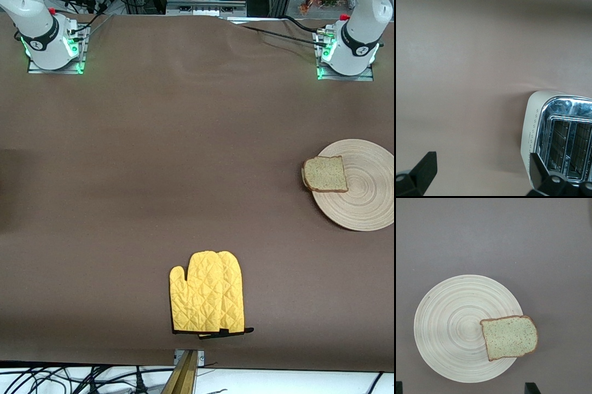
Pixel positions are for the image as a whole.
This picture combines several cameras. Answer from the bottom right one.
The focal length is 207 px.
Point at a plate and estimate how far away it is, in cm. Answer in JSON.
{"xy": [450, 332], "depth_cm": 58.6}
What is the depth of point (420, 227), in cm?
55.2
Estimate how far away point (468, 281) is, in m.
0.549
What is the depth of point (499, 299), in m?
0.556
